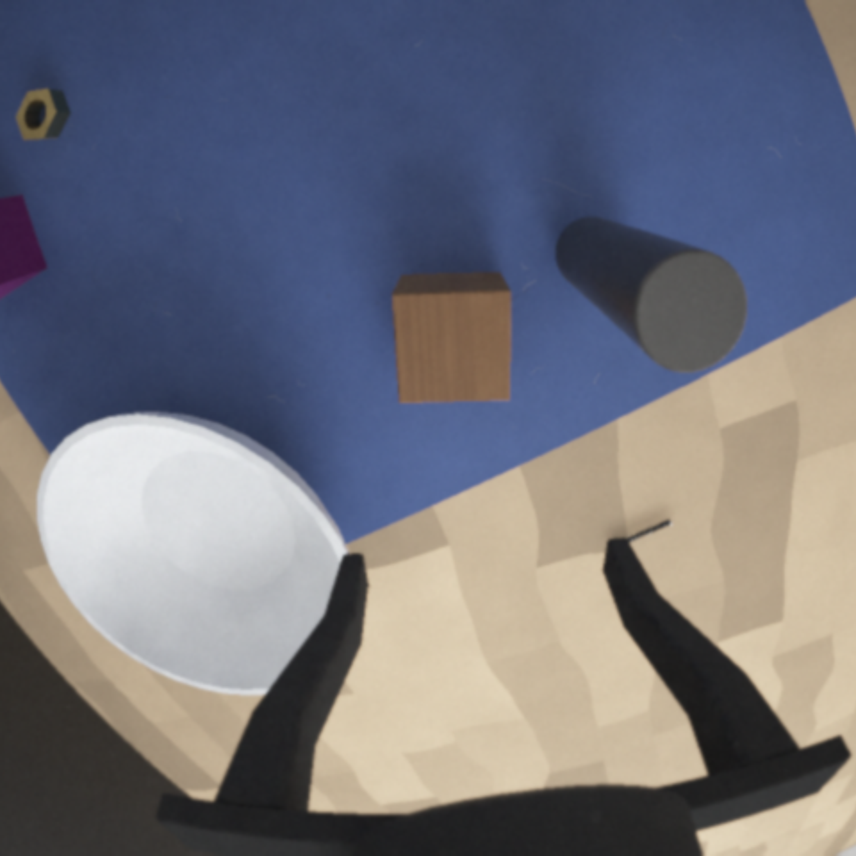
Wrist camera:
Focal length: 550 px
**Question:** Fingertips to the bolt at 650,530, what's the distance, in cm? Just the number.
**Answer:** 8.3

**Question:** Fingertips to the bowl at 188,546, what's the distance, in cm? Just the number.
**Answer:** 12.2

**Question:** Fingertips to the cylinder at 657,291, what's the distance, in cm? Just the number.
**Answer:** 8.4

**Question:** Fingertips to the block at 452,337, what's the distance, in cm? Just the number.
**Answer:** 5.9

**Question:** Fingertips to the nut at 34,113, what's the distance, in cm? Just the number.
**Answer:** 20.0

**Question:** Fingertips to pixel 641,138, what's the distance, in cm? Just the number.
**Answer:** 12.6

